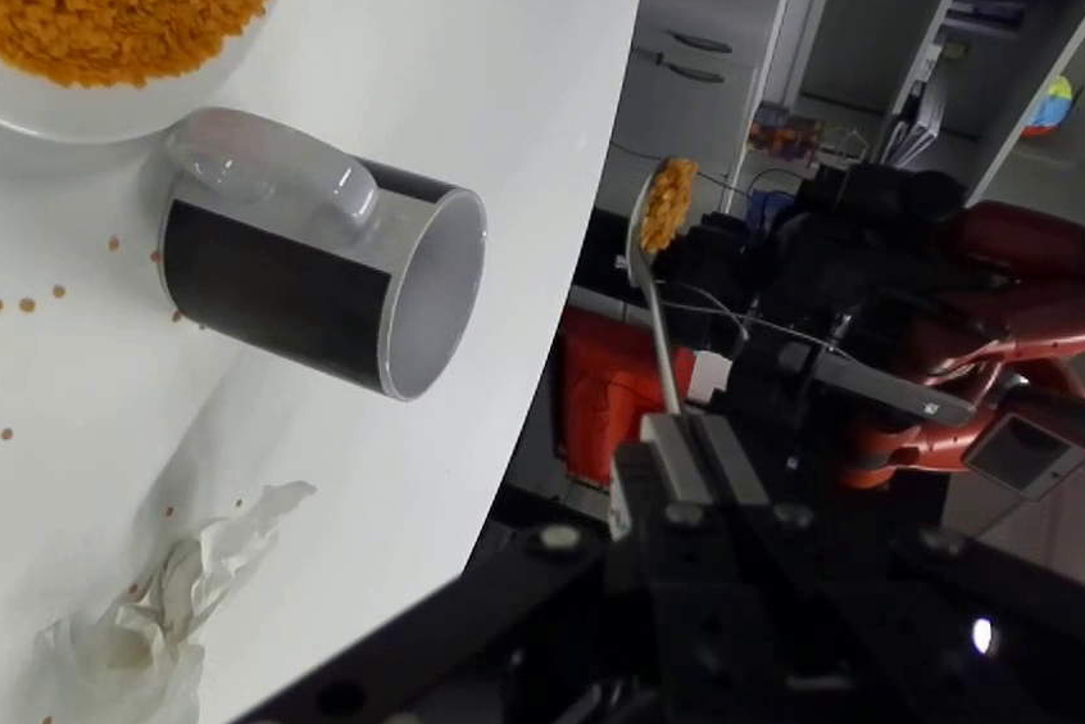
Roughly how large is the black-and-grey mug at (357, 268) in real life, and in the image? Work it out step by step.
Actual size ~ 13.0 cm
Opposite edges: (168, 201), (472, 310)
Size in pixels = sqrt((472 - 168)**2 + (310 - 201)**2) = 323 px
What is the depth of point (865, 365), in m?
1.938
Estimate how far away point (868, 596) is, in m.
0.101
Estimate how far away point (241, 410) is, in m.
0.425
